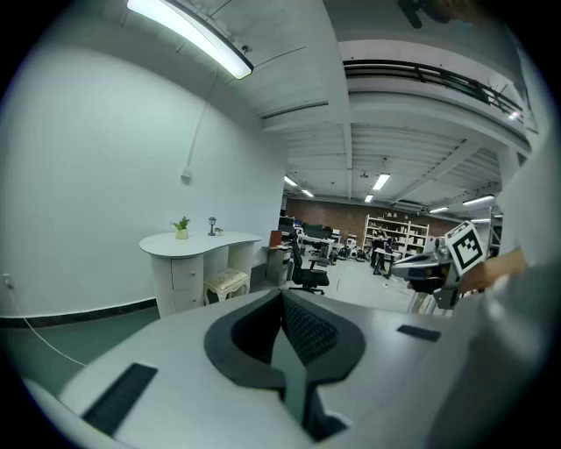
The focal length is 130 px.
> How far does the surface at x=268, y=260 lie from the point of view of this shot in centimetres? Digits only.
265
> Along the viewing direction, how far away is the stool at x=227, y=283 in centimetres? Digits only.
104
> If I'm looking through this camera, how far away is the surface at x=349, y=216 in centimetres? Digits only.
524
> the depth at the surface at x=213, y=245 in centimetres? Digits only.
94
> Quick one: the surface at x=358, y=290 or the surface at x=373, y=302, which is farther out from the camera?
surface at x=358, y=290
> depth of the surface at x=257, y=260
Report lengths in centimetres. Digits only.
243
